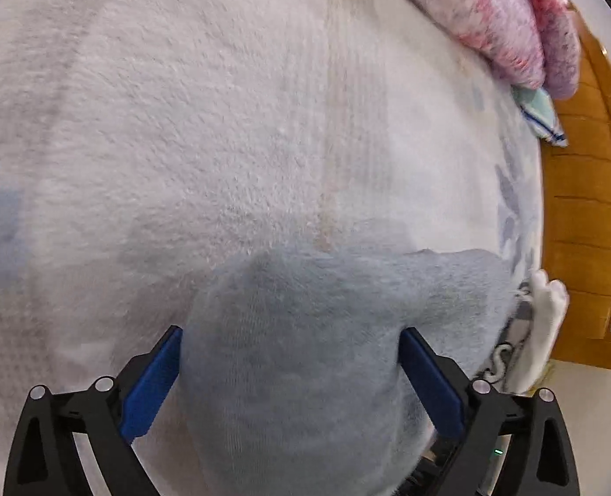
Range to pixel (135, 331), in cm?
That's 10.5 cm.
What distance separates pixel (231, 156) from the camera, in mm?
The depth is 126 mm.
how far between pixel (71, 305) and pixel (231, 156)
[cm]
Roughly 10.8 cm in a straight line.
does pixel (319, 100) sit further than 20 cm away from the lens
Nope
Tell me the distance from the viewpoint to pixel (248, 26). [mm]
Its depth is about 119 mm.
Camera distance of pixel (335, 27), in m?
I'd say 0.155 m.
